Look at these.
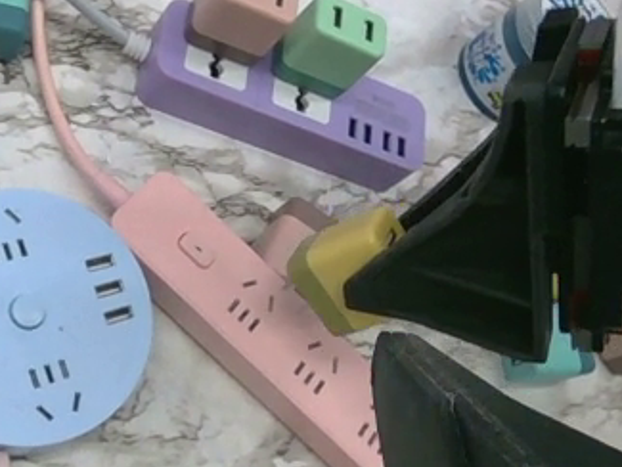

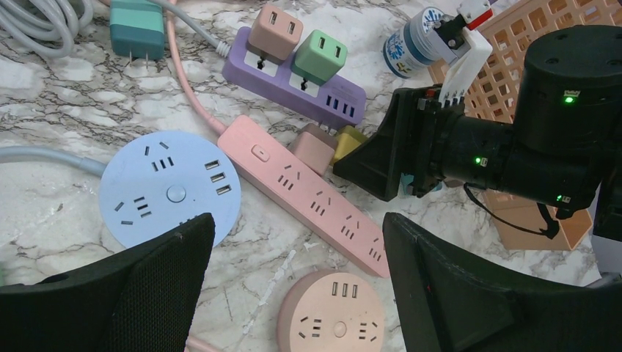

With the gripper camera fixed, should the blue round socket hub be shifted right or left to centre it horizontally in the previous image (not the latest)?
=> right
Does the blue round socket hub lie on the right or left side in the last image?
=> left
